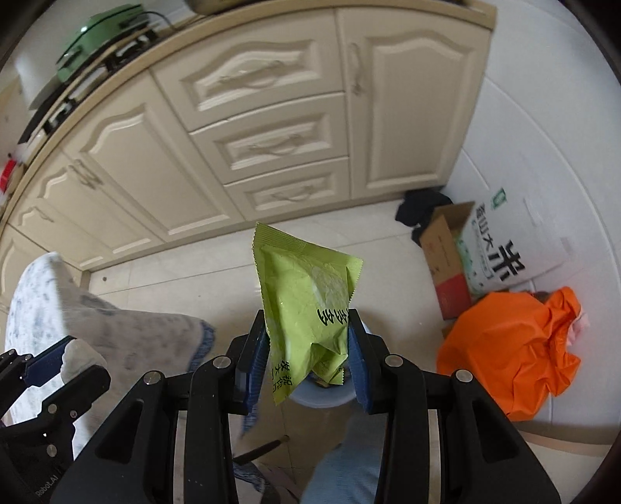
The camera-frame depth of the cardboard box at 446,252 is 0.640 meters.
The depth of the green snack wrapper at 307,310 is 0.098 meters.
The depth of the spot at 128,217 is 0.737 meters.
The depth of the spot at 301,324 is 0.097 meters.
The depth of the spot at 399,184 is 0.811 meters.
